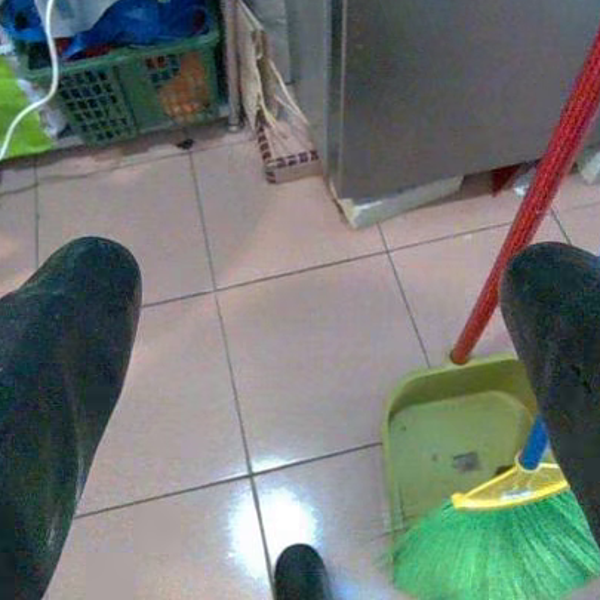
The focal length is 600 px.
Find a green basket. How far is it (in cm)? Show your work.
Location: (122, 95)
Edges: (64, 111), (216, 70)
Size in pixels = sqrt((216 - 64)^2 + (111 - 70)^2) = 157 px
Real size ≈ 25.2 cm
Depth = focal length * real size / size in pixels = 600 * 25.2 / 157 = 96.3 cm
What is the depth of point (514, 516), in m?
0.735
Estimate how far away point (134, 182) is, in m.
1.077
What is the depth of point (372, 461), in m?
0.830
